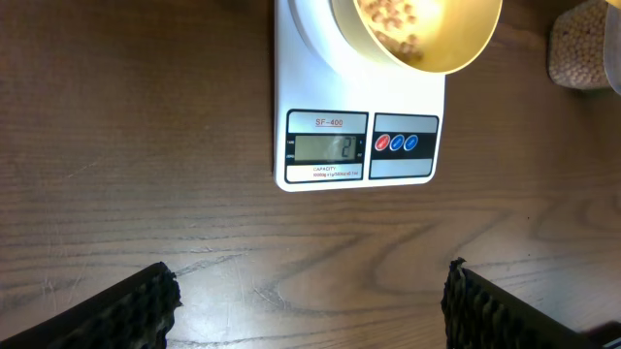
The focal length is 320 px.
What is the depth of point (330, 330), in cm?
28.4
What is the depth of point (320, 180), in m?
0.25
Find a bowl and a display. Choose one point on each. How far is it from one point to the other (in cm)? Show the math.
Bowl: pixel (456, 23), depth ≈ 23.0 cm
Display: pixel (324, 148), depth ≈ 24.2 cm
Difference across the image ≈ 13.3 cm
Depth difference = 24.2 − 23.0 = 1.2 cm
Distance = √(difference across the image² + depth difference²) = √(13.3² + 1.2²) = 13.4 cm
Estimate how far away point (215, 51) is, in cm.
22.2
